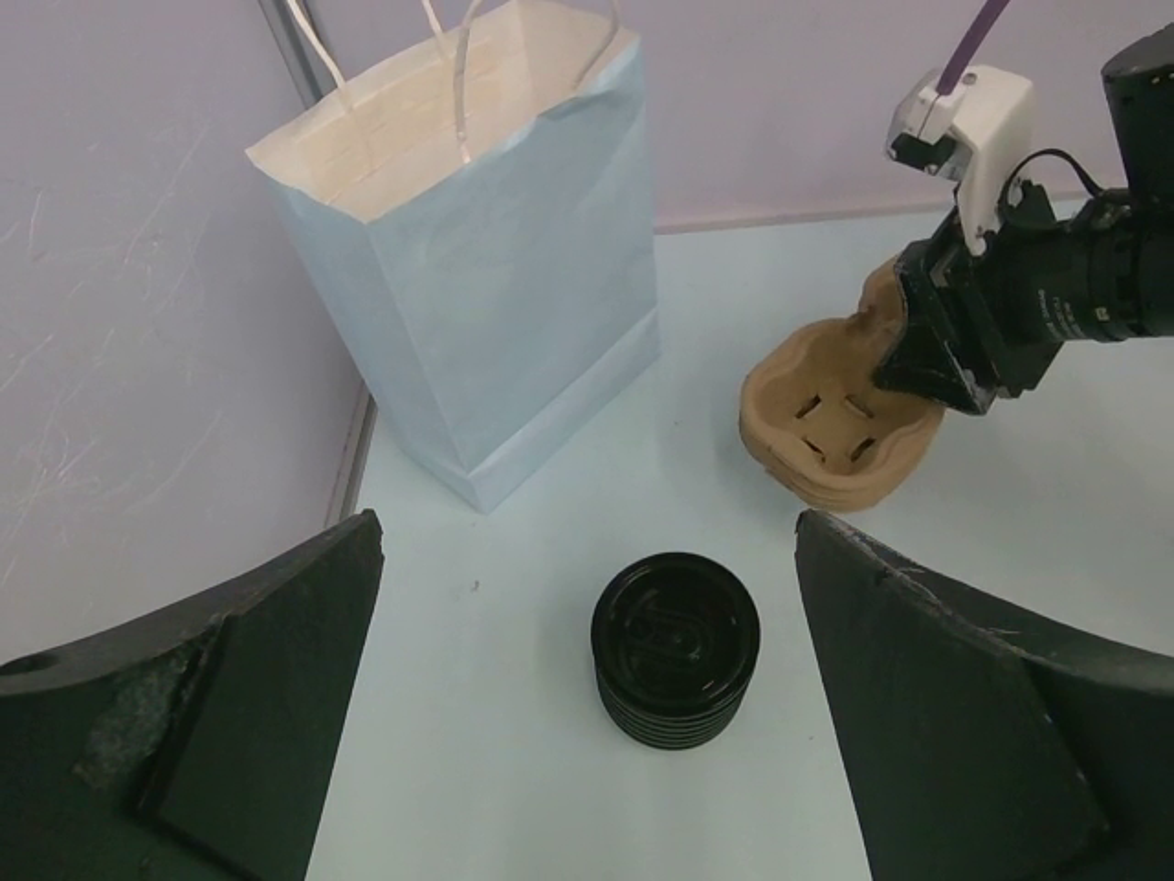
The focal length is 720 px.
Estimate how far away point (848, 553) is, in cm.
12.0
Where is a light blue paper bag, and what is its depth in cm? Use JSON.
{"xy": [463, 191], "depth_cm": 35.4}
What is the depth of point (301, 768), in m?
0.110
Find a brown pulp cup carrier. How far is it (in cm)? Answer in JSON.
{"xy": [837, 439], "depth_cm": 47.2}
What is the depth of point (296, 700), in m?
0.108
